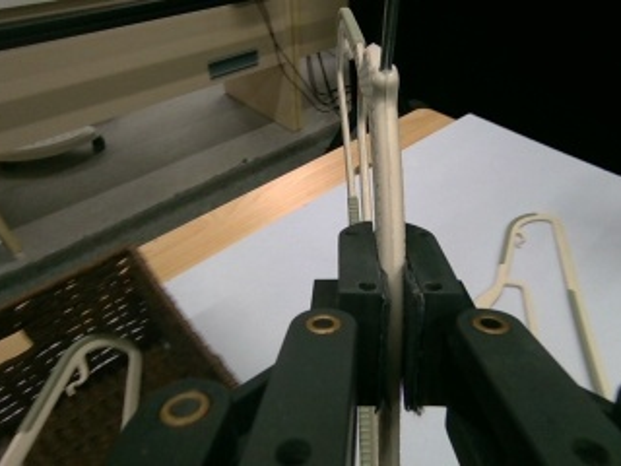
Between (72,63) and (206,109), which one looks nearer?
(72,63)

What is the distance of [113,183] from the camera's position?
5.450 feet

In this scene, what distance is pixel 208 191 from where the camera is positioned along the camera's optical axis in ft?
5.368

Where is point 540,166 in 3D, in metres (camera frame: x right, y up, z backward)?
(0.355, 0.103, -0.624)

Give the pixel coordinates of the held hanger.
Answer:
(387, 146)

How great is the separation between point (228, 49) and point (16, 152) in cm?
88.5

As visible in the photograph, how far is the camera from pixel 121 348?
15.28 inches

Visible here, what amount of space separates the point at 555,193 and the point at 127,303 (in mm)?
558

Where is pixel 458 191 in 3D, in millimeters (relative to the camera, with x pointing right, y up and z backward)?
(211, 59, -584)

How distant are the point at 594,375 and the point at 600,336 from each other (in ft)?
0.172

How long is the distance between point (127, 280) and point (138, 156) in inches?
62.38

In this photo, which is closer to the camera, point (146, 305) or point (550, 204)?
point (146, 305)

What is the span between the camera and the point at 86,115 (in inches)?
53.25

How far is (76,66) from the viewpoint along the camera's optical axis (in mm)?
1267

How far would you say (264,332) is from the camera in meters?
0.424

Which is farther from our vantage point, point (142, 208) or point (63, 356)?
point (142, 208)

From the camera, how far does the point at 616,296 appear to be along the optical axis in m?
0.437

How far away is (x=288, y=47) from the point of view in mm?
1672
